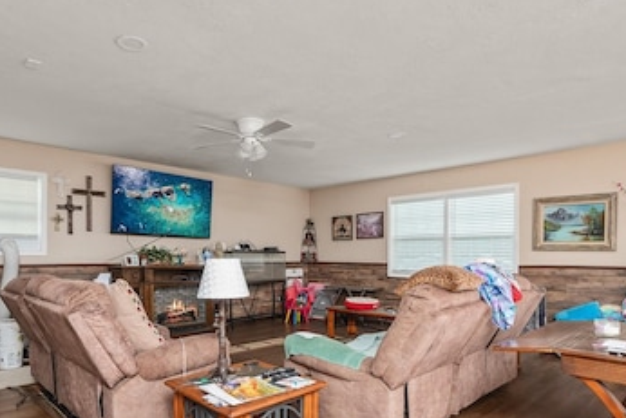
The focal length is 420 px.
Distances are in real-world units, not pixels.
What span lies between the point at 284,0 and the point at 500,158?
15.2 feet

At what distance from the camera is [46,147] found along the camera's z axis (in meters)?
4.99

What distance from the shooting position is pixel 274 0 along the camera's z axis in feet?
7.63

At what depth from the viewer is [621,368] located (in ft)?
6.61

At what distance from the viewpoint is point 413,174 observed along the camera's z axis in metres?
7.14

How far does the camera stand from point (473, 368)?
322 cm

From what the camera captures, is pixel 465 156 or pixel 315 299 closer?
pixel 465 156

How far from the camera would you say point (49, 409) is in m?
2.92

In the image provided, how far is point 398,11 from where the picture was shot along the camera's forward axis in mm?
2489

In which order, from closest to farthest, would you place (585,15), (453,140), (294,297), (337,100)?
(585,15) → (337,100) → (453,140) → (294,297)

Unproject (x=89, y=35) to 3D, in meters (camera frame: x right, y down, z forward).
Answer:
(-1.38, -1.04, 2.55)

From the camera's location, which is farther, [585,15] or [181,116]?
[181,116]

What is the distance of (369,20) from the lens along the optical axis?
2.57 meters

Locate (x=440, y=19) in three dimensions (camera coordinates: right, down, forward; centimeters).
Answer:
(69, -104, 259)

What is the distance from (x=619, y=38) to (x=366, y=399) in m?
2.67

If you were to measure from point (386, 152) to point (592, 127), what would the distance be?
2.14 m

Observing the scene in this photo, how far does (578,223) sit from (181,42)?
5179 millimetres

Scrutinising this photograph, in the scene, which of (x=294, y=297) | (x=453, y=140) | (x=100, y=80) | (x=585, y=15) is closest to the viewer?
(x=585, y=15)

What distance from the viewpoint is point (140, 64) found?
2.97 metres

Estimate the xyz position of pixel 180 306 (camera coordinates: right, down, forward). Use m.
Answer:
(-1.97, 1.44, 5.88)

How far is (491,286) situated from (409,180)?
4442 millimetres

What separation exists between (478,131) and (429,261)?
2623 millimetres

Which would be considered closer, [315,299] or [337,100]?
[337,100]
